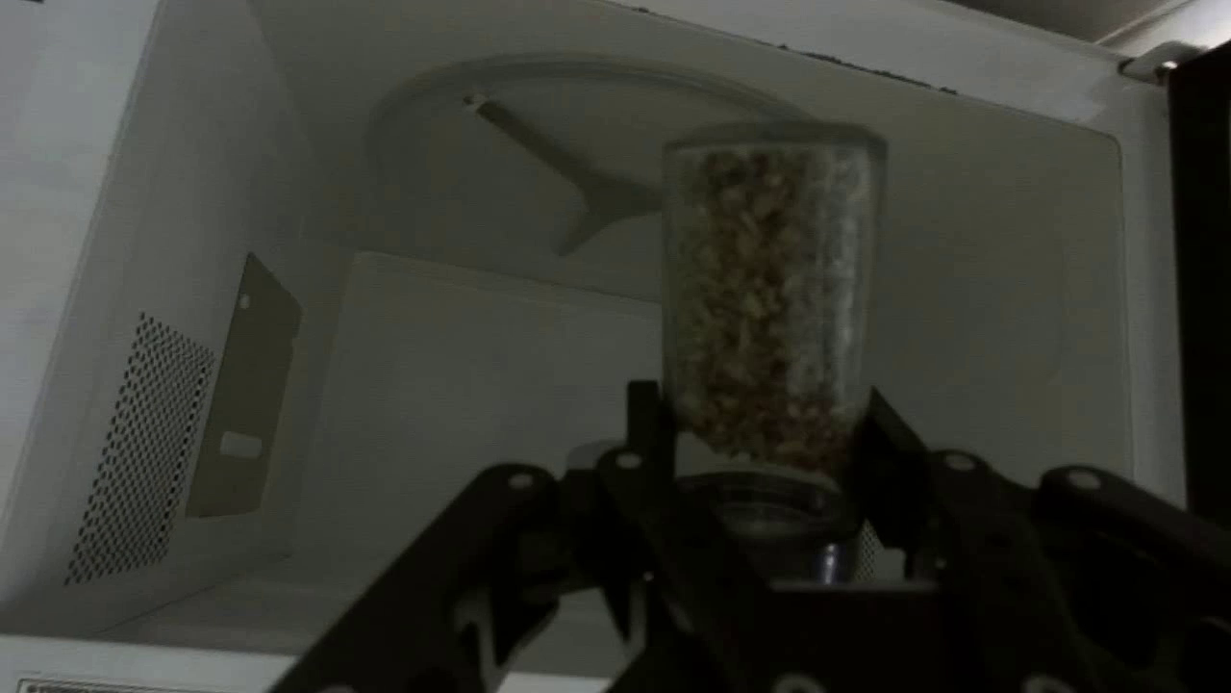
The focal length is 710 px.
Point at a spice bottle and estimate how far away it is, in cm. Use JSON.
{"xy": [774, 297], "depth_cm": 13.0}
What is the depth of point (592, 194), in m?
0.41
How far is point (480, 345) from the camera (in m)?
0.55
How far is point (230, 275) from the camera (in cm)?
30.1
